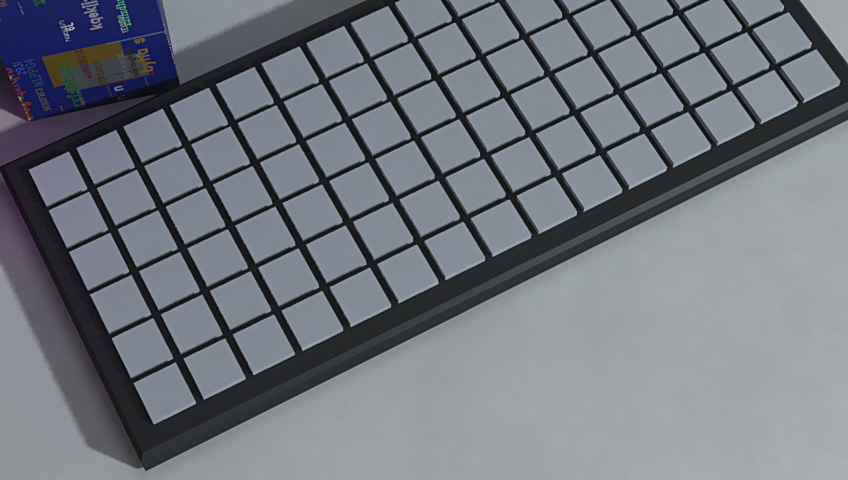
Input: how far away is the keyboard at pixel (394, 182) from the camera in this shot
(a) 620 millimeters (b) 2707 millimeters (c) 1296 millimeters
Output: (a)
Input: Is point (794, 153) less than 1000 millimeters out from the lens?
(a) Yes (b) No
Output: (a)
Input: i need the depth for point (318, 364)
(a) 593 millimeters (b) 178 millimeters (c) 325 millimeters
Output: (a)
